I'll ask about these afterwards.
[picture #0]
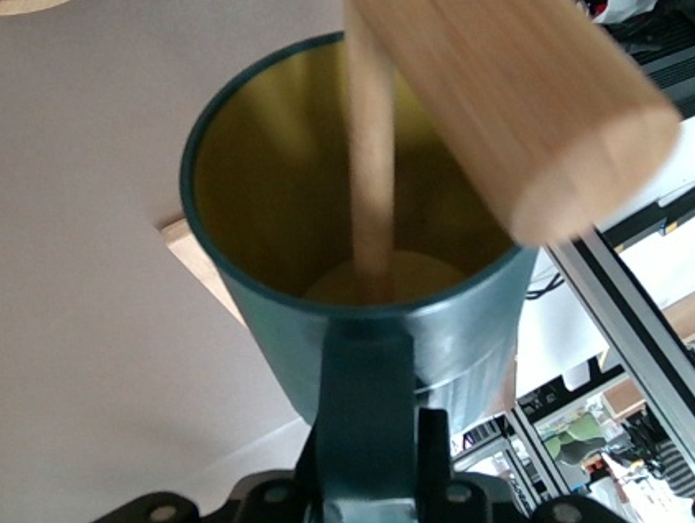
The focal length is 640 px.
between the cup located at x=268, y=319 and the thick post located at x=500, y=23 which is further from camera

cup

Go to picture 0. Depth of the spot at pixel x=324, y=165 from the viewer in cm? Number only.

17.4

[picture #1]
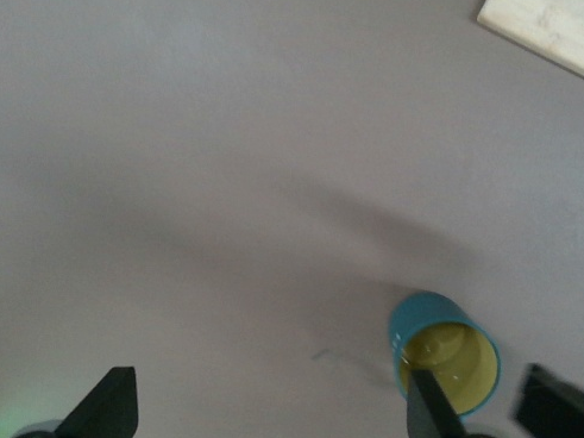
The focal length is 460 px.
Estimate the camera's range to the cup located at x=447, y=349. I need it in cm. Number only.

43.6

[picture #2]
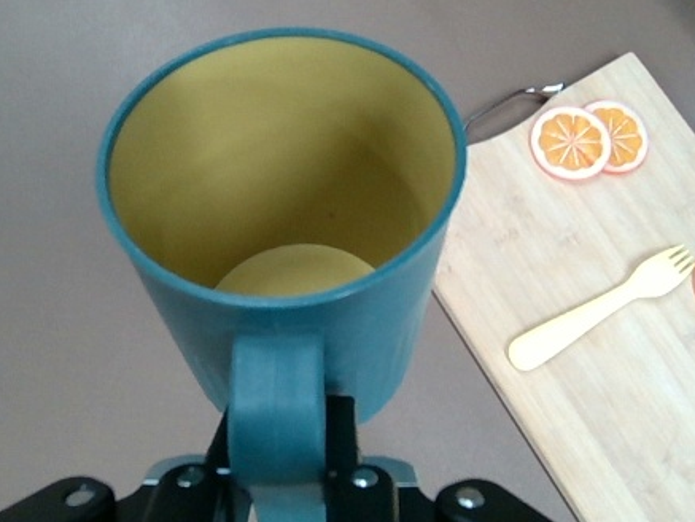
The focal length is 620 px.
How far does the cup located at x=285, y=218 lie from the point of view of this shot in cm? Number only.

20.2

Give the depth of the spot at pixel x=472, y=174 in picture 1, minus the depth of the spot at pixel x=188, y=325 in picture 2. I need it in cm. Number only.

30.4

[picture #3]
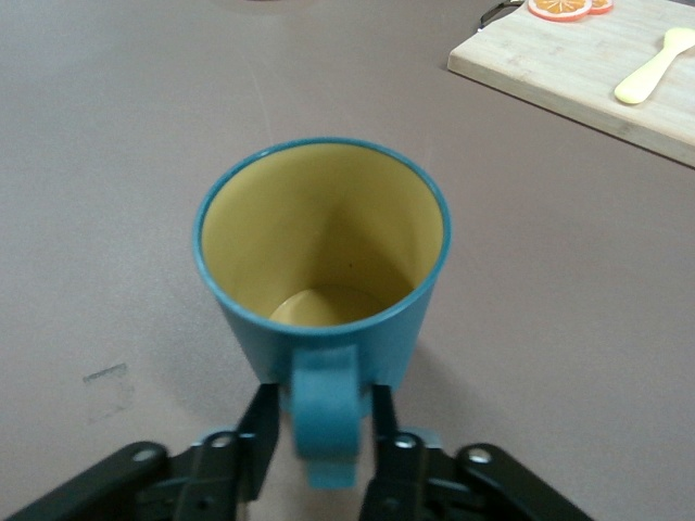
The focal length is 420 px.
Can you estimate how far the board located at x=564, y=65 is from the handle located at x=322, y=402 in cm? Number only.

36.7

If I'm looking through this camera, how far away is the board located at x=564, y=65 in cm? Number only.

35.0

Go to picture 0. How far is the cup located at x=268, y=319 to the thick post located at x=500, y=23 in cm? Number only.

7.7

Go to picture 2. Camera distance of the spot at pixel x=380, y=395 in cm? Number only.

17.2

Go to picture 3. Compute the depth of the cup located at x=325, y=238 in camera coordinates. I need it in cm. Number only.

18.9

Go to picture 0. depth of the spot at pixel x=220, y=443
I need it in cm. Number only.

96.8

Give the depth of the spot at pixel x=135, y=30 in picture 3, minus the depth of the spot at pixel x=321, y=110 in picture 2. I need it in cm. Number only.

25.4

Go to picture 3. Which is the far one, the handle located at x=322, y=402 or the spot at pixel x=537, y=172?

spot at pixel x=537, y=172

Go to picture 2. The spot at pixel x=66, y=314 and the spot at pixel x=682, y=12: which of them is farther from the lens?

spot at pixel x=682, y=12

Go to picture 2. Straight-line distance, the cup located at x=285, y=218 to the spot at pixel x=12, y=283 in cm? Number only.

30.4

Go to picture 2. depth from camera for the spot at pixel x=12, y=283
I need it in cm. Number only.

41.9

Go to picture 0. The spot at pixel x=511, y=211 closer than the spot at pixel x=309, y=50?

Yes

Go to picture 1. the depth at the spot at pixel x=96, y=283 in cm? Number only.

48.8

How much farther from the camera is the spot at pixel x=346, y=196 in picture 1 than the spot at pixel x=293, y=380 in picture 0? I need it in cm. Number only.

29.6

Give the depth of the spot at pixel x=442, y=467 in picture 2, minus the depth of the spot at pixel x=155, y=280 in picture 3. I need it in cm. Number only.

19.5

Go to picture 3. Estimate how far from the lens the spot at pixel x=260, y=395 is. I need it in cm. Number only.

15.0

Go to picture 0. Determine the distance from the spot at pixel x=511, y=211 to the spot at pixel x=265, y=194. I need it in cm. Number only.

10.3

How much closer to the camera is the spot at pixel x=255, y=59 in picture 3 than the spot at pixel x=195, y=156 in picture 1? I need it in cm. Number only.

7.8

